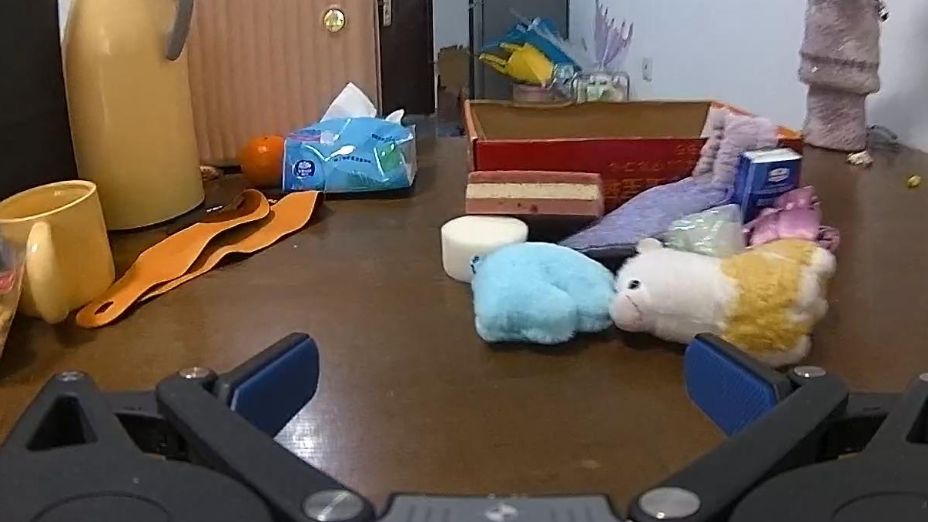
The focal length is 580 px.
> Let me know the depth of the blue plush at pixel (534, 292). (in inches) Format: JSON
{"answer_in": 12.4}
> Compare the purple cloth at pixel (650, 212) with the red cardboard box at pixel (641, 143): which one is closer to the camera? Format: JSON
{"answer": "purple cloth"}
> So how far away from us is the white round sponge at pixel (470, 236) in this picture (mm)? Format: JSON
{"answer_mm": 391}
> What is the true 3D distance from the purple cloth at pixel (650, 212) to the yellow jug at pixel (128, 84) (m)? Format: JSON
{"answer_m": 0.471}
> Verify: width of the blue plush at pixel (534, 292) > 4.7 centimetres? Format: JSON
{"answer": true}
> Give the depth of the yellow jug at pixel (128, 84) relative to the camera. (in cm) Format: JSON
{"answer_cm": 44.7}
